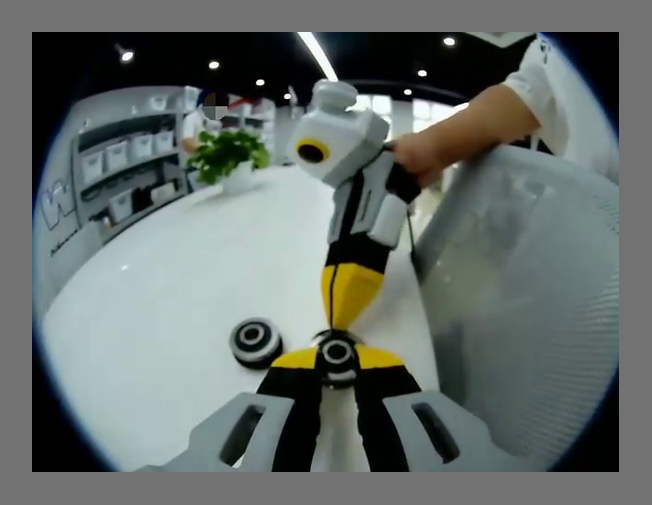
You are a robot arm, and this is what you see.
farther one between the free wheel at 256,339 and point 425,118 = point 425,118
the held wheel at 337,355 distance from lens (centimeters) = 12.0
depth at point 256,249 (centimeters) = 29.1
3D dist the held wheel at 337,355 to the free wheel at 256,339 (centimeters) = 6.1
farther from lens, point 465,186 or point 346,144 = point 465,186
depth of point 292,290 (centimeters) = 21.0
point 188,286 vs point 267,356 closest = point 267,356
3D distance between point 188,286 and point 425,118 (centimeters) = 538.6
